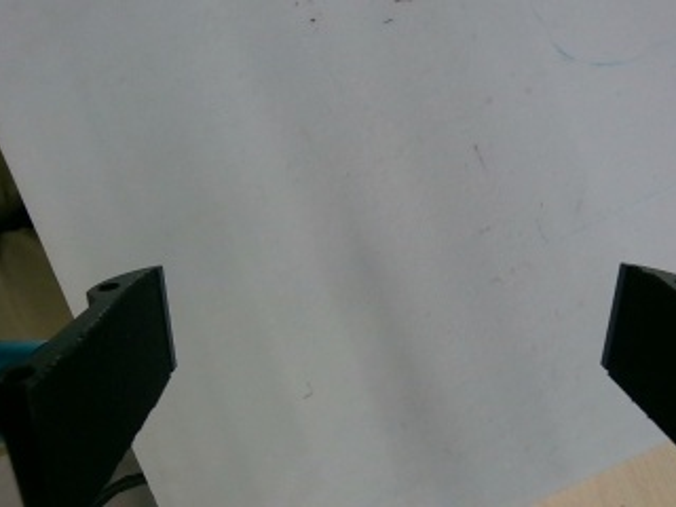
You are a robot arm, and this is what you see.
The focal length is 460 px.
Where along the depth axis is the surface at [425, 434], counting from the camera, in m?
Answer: About 0.246 m
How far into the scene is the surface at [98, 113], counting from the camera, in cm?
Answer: About 25.1 cm
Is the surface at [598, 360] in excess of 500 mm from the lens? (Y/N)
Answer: N
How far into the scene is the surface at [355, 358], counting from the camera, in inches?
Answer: About 9.7 in
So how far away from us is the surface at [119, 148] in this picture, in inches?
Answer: About 9.9 in
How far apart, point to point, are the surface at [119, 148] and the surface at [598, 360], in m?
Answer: About 0.284 m
